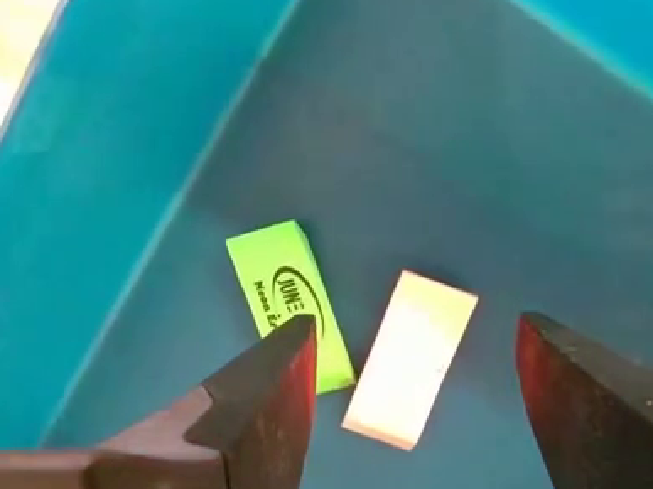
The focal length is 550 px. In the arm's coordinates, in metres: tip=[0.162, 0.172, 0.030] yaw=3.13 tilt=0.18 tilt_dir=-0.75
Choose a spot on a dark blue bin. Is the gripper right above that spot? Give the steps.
Dark blue bin: pixel (631, 191)
Going straight down, the gripper lands at: (429, 283)
Gap right in the image ≈ 0.050 m
Gap up in the image ≈ 0.024 m
Image right, in the arm's axes = (cos(yaw), sin(yaw)) = (cos(3.13), sin(3.13)) = (-1.000, 0.012)
Image up, in the arm's axes = (-sin(yaw), cos(yaw)) = (-0.012, -1.000)
Move = gap right × image right + gap up × image up = 0.050 × (-1.000, 0.012) + 0.024 × (-0.012, -1.000) = (-0.050, -0.023) m
New position = tip + move = (0.162, 0.172) + (-0.050, -0.023) = (0.112, 0.149) m
Distance to move = √((-0.050)² + (-0.023)²) = 0.055 m
Lined up (within 0.02 m)? 0.055 ≥ 0.02, so no
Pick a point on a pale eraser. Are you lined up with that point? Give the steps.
Pale eraser: pixel (410, 361)
Going straight down, the gripper lands at: (429, 283)
Gap right in the image ≈ -0.005 m
Gap up in the image ≈ -0.022 m
Image right, in the arm's axes = (cos(yaw), sin(yaw)) = (cos(3.13), sin(3.13)) = (-1.000, 0.012)
Image up, in the arm's axes = (-sin(yaw), cos(yaw)) = (-0.012, -1.000)
Move = gap right × image right + gap up × image up = -0.005 × (-1.000, 0.012) + (-0.022) × (-0.012, -1.000) = (0.005, 0.022) m
New position = tip + move = (0.162, 0.172) + (0.005, 0.022) = (0.167, 0.194) m
Distance to move = √(0.005² + 0.022²) = 0.023 m
Lined up (within 0.02 m)? 0.023 ≥ 0.02, so no
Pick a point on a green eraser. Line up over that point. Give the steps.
Green eraser: pixel (280, 295)
Going straight down, the gripper lands at: (429, 283)
Gap right in the image ≈ -0.039 m
Gap up in the image ≈ -0.003 m
Image right, in the arm's axes = (cos(yaw), sin(yaw)) = (cos(3.13), sin(3.13)) = (-1.000, 0.012)
Image up, in the arm's axes = (-sin(yaw), cos(yaw)) = (-0.012, -1.000)
Move = gap right × image right + gap up × image up = -0.039 × (-1.000, 0.012) + (-0.003) × (-0.012, -1.000) = (0.039, 0.003) m
New position = tip + move = (0.162, 0.172) + (0.039, 0.003) = (0.201, 0.175) m
Distance to move = √(0.039² + 0.003²) = 0.039 m
Lined up before the move (within 0.02 m)? 0.039 ≥ 0.02, so no
